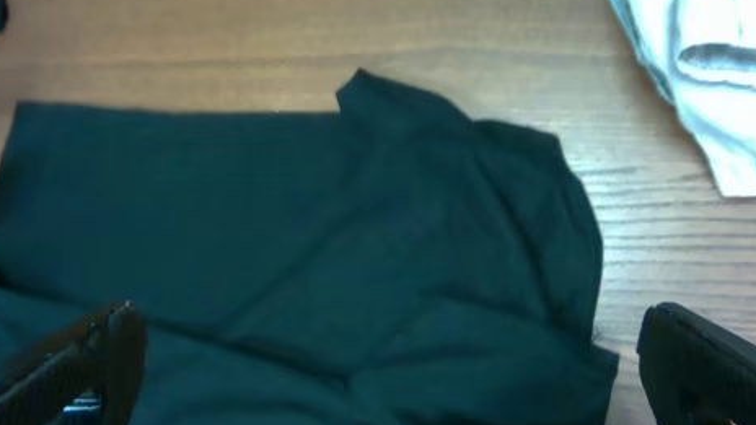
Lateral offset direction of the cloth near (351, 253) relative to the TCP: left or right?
left
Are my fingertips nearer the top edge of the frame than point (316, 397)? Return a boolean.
true
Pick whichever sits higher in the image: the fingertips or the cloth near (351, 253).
the cloth near (351, 253)
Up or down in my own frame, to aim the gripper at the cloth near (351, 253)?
down
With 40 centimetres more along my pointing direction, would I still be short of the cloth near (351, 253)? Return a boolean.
false
